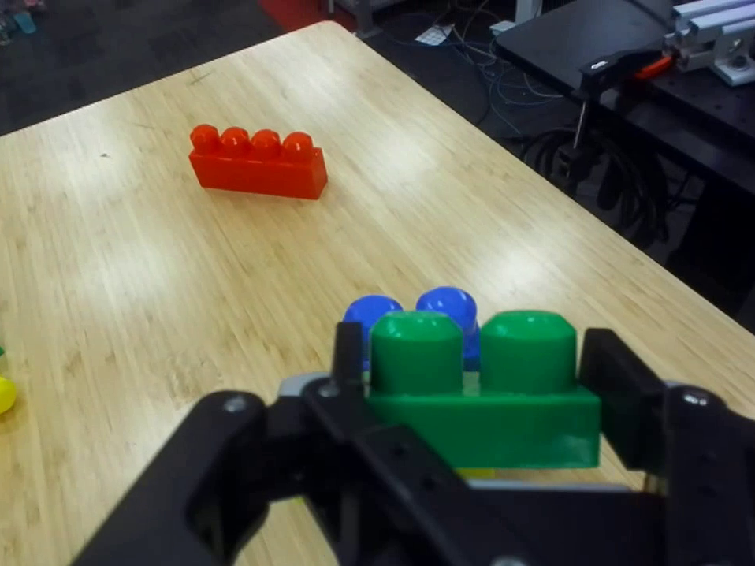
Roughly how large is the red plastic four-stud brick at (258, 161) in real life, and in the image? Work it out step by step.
Real size ≈ 13.5 cm
Edge pixels: (188, 156), (325, 167)
Size in the image = √((325 - 188)² + (167 - 156)²) = 137 px
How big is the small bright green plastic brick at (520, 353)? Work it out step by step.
Real size ≈ 2.5 cm
Edge pixels: (481, 353), (575, 353)
Size in the image = 575 - 481 = 94 px
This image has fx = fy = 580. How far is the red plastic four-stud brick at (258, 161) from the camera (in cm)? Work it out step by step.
Depth = focal length · real size / size in the image = 580 · 13.5 / 137 = 57.2 cm
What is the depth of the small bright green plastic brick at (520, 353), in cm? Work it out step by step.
Depth = focal length · real size / size in the image = 580 · 2.5 / 94 = 15.4 cm
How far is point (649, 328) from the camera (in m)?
0.419
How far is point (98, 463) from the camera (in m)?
0.401
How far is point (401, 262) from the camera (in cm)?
49.0
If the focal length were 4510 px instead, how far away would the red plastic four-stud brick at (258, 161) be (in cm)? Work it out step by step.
Depth = focal length · real size / size in the image = 4510 · 13.5 / 137 = 444.4 cm
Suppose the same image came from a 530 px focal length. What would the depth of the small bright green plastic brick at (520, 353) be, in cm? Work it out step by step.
Depth = focal length · real size / size in the image = 530 · 2.5 / 94 = 14.1 cm
